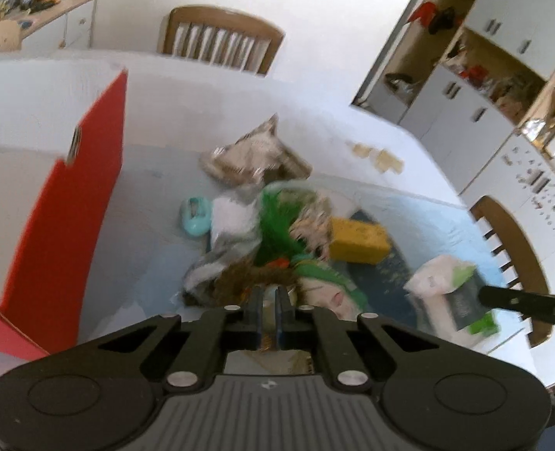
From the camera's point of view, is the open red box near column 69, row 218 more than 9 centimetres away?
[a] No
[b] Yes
b

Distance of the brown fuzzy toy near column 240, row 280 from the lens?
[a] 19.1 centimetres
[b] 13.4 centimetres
a

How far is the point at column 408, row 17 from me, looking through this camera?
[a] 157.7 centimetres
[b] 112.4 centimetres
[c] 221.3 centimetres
c

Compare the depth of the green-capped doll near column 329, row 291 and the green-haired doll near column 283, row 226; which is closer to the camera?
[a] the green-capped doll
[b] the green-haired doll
a

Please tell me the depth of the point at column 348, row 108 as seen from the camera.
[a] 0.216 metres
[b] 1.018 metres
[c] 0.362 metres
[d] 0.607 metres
d

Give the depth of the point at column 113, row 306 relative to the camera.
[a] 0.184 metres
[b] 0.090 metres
a

